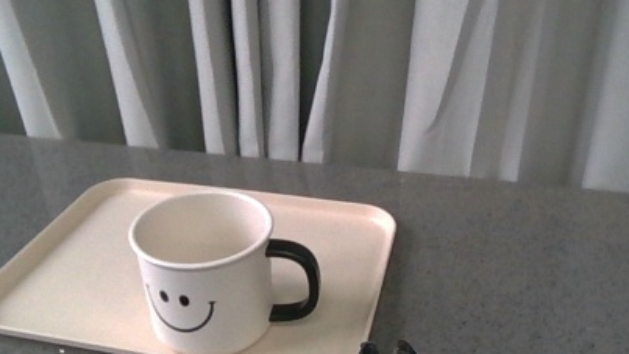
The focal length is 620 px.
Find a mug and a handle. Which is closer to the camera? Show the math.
Mug: at (202, 245), depth ~ 46.6 cm
Handle: at (278, 248), depth ~ 41.6 cm
Comparison: 41.6 < 46.6
Closer: handle
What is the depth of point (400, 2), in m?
0.597
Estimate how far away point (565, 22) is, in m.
0.563
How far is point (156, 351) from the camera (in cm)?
43.8
